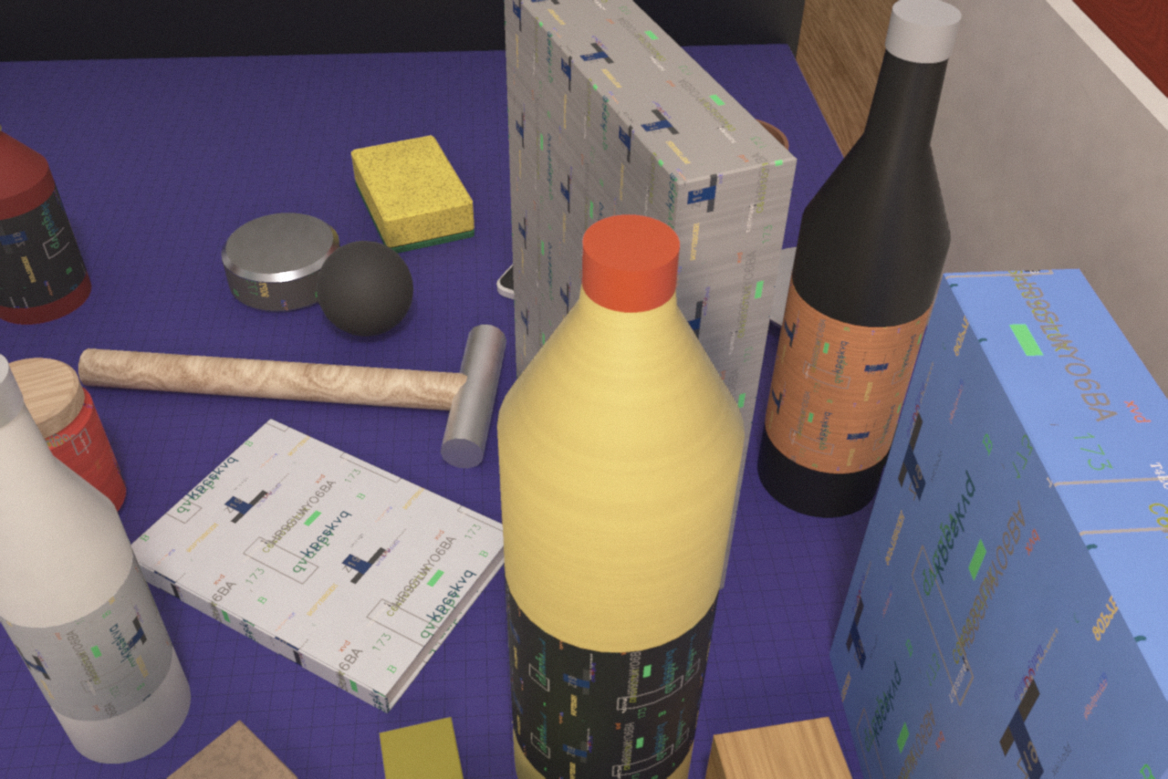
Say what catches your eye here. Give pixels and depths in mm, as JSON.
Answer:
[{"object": "book", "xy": [324, 560], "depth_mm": 615}, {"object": "can", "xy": [277, 261], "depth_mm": 787}]

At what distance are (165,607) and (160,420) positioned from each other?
154 millimetres

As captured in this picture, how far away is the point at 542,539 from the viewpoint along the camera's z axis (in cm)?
38.1

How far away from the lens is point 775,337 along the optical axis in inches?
31.05

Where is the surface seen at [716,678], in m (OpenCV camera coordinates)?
(0.071, 0.153, 0.582)

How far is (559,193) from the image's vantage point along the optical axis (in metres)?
0.556

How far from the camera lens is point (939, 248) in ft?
1.789

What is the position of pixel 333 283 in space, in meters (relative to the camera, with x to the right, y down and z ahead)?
(-0.169, -0.072, 0.739)

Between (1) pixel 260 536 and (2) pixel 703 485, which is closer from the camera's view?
(2) pixel 703 485

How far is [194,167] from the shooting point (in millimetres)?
942

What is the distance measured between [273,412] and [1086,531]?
534 millimetres

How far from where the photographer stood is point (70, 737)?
1.757 feet

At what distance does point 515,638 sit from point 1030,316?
0.235 m

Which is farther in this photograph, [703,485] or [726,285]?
[726,285]

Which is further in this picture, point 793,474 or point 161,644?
point 793,474

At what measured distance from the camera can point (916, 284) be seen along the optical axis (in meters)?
0.548

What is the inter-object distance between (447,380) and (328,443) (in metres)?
0.086

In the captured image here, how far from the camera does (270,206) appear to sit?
0.900 meters
